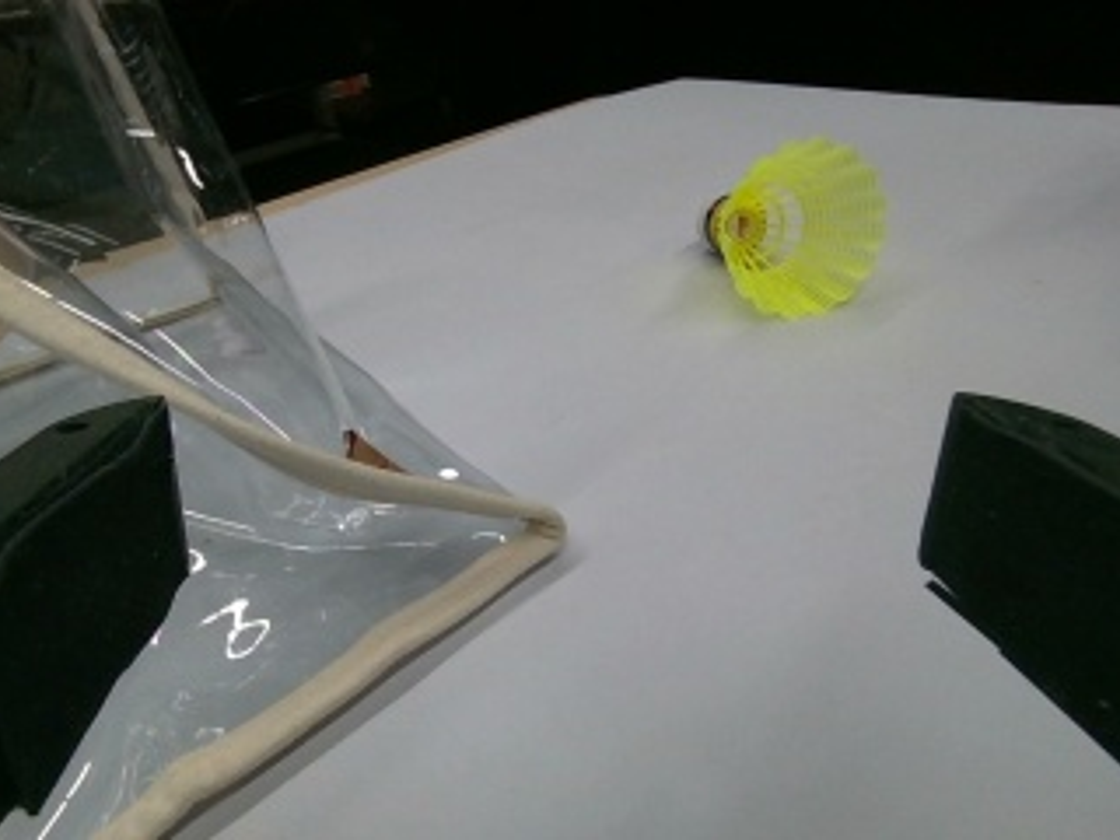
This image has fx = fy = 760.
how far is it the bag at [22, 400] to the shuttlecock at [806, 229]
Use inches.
12 inches
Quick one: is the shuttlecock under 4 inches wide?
yes
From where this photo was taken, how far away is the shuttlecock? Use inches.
12 inches
